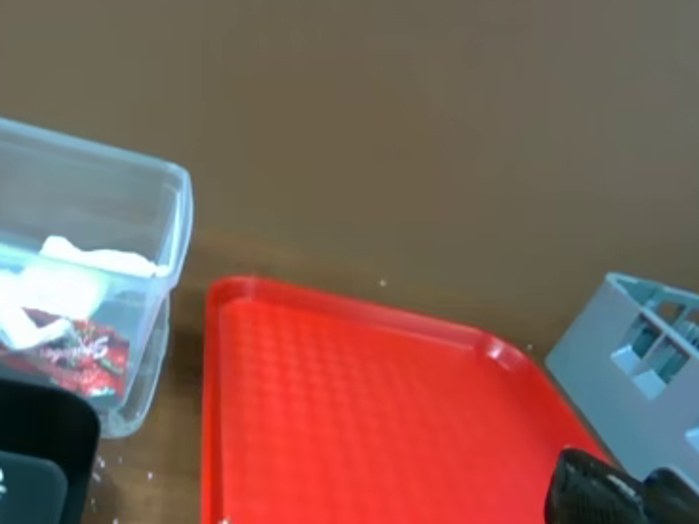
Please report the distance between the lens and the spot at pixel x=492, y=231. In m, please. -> roughly 0.682 meters
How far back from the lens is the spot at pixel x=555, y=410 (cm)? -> roughly 52.7 centimeters
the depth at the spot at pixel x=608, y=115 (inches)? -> roughly 25.5 inches
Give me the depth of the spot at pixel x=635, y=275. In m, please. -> roughly 0.741 meters
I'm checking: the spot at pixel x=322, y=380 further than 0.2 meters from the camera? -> yep
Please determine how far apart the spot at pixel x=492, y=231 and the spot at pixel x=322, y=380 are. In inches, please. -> roughly 12.0 inches
